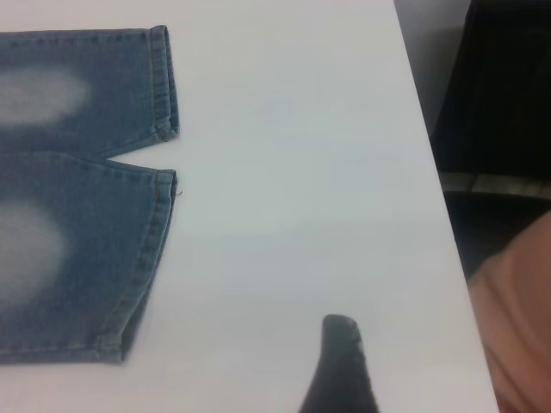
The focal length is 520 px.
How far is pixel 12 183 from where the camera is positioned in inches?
19.09

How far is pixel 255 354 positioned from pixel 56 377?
0.488ft

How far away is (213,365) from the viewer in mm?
394

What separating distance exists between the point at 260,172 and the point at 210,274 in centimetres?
11.2

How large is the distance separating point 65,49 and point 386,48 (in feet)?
1.148

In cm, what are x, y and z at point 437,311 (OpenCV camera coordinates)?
(13.0, 7.8, 41.2)

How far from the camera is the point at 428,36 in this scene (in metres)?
0.839

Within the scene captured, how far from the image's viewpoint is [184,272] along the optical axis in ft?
1.426

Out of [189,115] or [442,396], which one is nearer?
[442,396]

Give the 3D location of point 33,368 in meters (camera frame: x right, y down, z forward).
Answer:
(-0.179, 0.119, 0.398)

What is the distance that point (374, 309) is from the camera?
0.413 metres

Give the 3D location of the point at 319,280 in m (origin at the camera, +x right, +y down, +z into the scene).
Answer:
(0.040, 0.057, 0.427)

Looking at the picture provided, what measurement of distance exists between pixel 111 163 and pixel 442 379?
1.119ft

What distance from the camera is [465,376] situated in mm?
385

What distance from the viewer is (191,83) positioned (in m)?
0.552

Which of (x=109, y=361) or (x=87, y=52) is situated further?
(x=87, y=52)

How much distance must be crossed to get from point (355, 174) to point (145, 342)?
0.769 ft

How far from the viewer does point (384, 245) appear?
443 millimetres

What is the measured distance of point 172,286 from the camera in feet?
1.406
